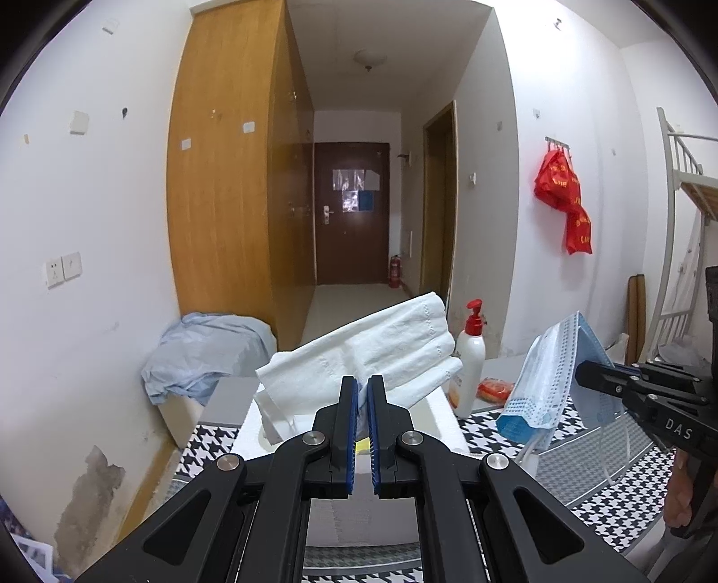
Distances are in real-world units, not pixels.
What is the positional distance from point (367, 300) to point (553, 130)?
2671mm

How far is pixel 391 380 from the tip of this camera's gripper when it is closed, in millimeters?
17

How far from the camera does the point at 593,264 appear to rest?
1.346 metres

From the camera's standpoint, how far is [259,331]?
4.303 ft

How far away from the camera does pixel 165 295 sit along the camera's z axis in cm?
119.7

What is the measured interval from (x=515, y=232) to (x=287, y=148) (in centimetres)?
153.7

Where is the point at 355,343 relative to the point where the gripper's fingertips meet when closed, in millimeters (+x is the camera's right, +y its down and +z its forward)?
(-2, -20, 1)

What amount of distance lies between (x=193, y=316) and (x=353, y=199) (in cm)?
288.5

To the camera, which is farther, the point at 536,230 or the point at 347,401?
the point at 536,230

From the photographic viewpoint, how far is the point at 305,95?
2.158 m

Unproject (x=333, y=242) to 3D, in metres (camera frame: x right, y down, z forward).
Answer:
(-0.392, -0.966, 3.782)

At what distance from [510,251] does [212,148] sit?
1.662m

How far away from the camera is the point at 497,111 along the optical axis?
3.837ft

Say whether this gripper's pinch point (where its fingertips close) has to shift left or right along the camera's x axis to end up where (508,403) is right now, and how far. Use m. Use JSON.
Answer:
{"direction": "right", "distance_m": 0.083}

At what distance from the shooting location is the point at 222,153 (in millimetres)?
1087

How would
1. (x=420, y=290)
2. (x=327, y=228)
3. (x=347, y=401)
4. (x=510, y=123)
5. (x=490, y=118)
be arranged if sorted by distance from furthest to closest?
(x=327, y=228), (x=420, y=290), (x=490, y=118), (x=510, y=123), (x=347, y=401)

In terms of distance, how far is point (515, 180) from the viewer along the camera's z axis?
3.874 ft

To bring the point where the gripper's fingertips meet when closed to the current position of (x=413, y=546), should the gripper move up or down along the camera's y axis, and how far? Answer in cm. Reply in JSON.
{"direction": "down", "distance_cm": 22.7}

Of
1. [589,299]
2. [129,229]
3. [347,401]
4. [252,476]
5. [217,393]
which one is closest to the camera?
[252,476]

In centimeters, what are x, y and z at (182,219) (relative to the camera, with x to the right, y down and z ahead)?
(-94.4, -48.5, 117.9)

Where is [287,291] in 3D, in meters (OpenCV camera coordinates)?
(-0.487, -0.135, 1.777)

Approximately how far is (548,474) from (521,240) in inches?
51.10

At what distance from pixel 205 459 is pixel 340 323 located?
236.0 cm

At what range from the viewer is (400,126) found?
3.261m

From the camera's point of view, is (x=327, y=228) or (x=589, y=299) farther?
(x=327, y=228)

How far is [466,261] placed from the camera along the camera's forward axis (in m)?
1.907

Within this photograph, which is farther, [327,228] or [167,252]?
[327,228]
